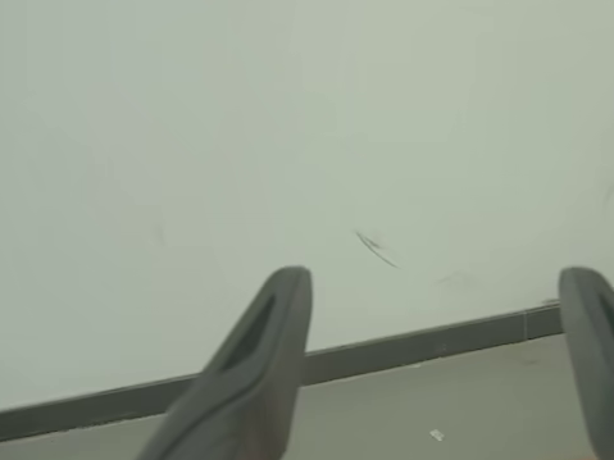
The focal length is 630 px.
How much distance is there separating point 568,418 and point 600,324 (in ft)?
1.917

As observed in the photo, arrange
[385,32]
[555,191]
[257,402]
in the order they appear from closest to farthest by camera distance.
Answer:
[257,402] < [385,32] < [555,191]

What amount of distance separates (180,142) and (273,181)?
8.7 cm

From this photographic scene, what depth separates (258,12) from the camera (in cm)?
51.6

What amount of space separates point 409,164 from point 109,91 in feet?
0.858

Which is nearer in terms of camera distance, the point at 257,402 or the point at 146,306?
the point at 257,402

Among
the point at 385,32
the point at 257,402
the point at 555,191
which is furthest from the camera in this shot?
the point at 555,191

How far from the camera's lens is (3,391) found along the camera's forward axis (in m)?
0.754

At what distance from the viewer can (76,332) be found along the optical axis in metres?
0.706

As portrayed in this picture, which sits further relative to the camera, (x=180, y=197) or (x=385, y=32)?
(x=180, y=197)

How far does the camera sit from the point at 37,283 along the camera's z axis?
0.674 m

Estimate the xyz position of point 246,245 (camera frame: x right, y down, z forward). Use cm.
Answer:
(-5.6, 1.5, 64.1)

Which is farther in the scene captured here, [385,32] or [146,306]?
[146,306]

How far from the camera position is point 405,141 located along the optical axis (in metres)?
0.571

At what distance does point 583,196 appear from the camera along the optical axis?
59.5 cm

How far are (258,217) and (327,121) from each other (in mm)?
119

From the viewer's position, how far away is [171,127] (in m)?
0.576

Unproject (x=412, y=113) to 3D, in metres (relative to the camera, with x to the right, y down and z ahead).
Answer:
(0.093, -0.104, 0.556)

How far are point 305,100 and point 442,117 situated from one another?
4.80 inches

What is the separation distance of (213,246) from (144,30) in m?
0.212

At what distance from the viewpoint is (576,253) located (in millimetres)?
633

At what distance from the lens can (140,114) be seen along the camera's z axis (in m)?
0.571

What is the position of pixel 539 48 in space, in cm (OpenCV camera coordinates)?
(19.8, -15.8, 51.4)
